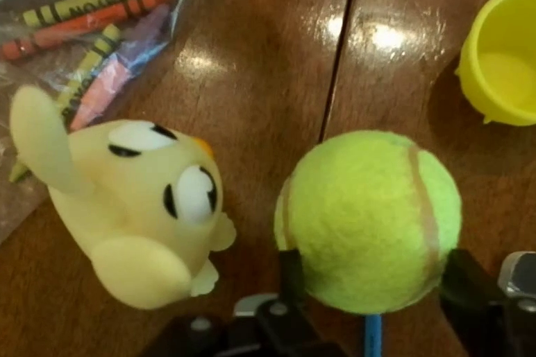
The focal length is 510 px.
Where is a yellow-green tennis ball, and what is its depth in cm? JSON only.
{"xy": [370, 221], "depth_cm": 14.6}
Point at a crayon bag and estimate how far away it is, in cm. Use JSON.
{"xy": [64, 39], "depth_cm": 23.1}
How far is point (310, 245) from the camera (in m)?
0.15
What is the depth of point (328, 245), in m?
0.15
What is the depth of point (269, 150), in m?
0.24
